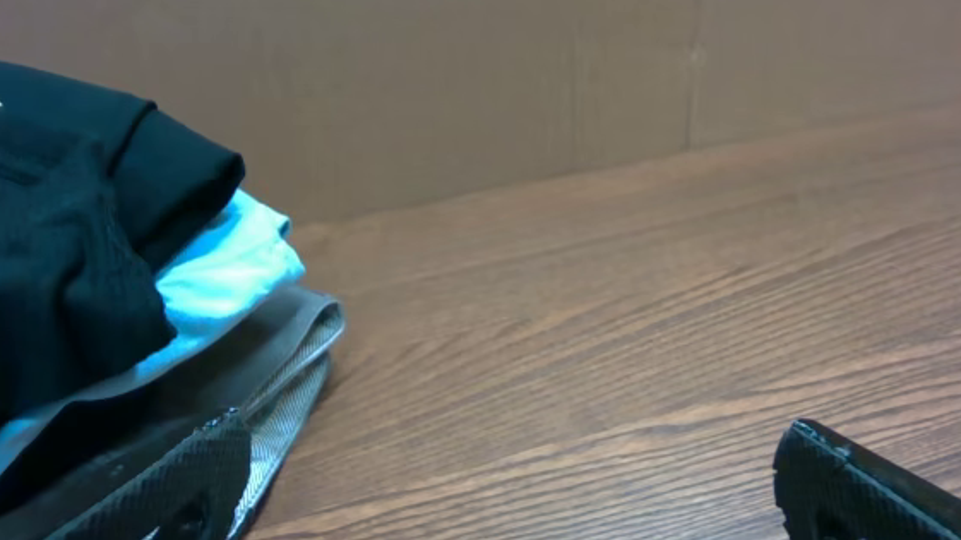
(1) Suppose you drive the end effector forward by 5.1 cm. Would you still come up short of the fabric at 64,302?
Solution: Yes
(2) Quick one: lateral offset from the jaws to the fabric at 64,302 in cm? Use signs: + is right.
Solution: -14
